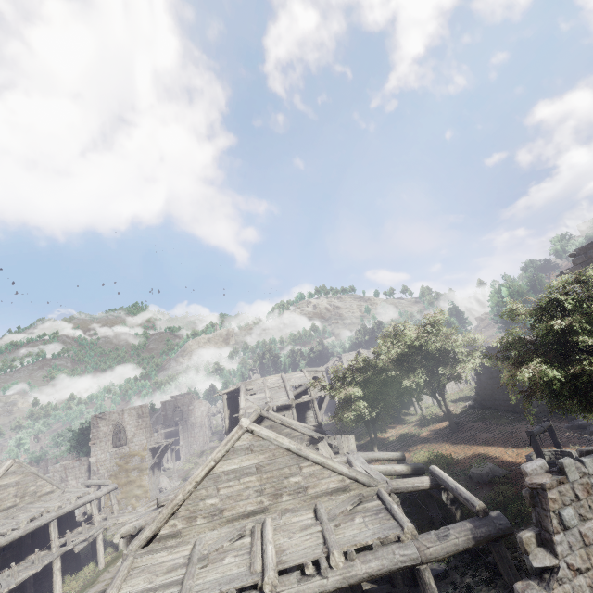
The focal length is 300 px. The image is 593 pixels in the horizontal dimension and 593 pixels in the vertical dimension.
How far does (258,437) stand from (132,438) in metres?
32.8

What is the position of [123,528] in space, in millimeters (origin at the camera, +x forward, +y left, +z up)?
(13516, 7877, -10580)

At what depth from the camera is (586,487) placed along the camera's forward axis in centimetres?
741

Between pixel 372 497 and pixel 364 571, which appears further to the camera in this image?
pixel 372 497

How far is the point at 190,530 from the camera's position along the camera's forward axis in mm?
10117

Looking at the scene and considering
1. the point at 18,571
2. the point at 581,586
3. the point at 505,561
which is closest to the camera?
the point at 581,586

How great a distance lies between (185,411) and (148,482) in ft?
82.3

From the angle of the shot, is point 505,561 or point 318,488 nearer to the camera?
point 505,561

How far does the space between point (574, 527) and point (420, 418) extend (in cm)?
2554

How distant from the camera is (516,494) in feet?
40.8

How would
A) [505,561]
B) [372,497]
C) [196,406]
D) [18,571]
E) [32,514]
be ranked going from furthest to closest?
[196,406] > [32,514] > [18,571] > [372,497] > [505,561]

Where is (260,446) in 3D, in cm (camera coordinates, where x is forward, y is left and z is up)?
(1095, 132, -553)

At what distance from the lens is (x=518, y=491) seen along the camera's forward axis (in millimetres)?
12531

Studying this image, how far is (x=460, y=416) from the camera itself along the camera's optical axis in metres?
24.3

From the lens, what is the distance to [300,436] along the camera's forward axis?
2384cm

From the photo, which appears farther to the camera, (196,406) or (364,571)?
(196,406)

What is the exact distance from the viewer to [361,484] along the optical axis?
1079 cm

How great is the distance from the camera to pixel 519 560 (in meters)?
9.23

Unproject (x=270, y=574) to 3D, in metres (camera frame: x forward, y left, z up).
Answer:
(7.75, 0.69, -7.27)

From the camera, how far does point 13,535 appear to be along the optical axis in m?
16.9

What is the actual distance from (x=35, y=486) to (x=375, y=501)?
25.3m

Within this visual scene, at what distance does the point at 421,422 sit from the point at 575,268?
59.2ft

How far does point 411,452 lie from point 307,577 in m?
15.0
